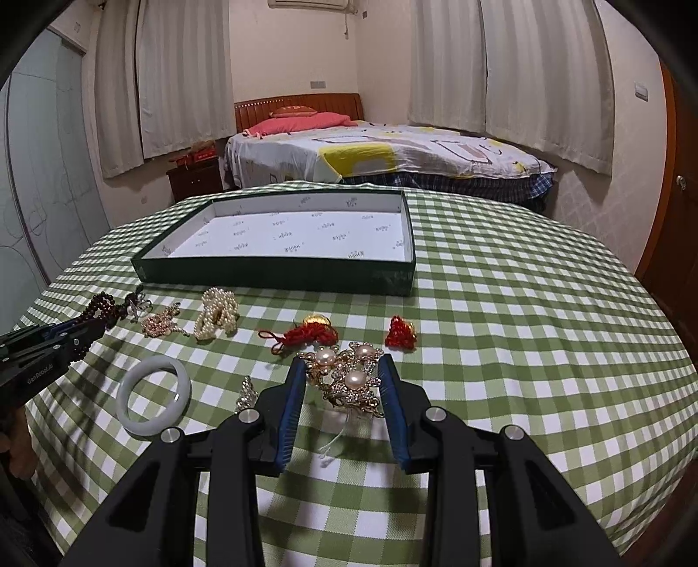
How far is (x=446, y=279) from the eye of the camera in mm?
249

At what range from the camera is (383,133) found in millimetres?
1061

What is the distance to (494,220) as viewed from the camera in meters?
0.377

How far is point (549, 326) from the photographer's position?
187 mm

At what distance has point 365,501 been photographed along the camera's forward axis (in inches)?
4.10

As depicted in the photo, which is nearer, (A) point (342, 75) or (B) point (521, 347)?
(B) point (521, 347)

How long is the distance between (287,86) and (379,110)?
3.251 feet

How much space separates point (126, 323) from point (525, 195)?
5.054 feet

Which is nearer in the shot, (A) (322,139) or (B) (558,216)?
(A) (322,139)

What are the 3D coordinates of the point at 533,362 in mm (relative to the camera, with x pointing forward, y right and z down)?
(161, 148, 48)

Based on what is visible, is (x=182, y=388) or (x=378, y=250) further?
(x=378, y=250)

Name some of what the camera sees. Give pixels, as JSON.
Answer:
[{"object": "white jade bangle", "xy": [155, 401]}]

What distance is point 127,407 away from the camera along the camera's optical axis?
0.143 meters

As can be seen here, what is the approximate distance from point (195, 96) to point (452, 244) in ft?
8.652

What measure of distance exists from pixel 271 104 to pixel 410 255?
270.6 cm

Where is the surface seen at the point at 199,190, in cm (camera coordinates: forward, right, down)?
(192.8, -120.7, -92.7)

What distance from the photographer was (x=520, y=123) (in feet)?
3.498

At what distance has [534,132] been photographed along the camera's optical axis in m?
1.008
